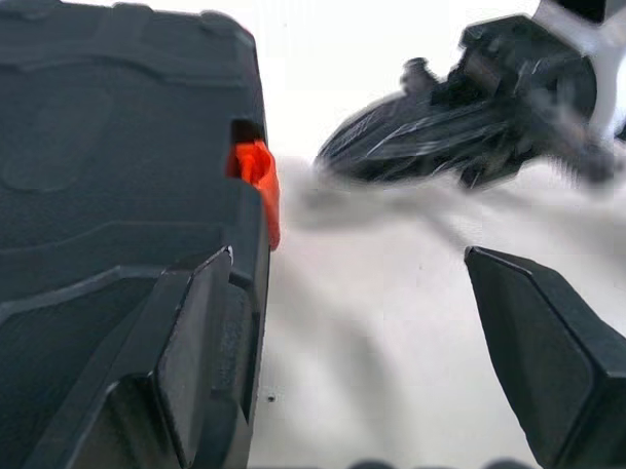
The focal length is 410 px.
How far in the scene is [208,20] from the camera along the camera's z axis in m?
0.208

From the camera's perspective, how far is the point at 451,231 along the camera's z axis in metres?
0.209

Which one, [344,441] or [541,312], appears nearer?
[541,312]

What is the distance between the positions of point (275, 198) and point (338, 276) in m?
0.048

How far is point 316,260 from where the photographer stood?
18.4 centimetres

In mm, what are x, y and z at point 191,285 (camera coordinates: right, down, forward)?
(-22, 9, 74)

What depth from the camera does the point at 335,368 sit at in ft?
0.500

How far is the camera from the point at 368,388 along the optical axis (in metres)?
0.149

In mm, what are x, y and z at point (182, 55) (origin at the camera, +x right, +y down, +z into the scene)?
(-59, -80, 182)

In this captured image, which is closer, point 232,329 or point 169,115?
point 232,329

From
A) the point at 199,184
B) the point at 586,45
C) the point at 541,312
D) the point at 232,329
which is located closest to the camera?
the point at 541,312

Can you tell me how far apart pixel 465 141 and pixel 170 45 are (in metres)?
0.138

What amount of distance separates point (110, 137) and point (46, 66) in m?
0.058

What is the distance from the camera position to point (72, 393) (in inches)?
2.22

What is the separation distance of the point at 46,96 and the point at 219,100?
0.063 meters

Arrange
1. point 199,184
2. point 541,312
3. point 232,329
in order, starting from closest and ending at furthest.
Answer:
point 541,312 → point 232,329 → point 199,184

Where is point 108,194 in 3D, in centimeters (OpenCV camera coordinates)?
(-6.1, -1.2, 12.1)

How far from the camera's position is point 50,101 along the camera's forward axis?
149mm

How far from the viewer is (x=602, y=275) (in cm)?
20.3

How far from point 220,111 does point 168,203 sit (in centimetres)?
5.3

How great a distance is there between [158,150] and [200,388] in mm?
89

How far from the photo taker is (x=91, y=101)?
152 millimetres

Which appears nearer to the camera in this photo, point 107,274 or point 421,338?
point 107,274
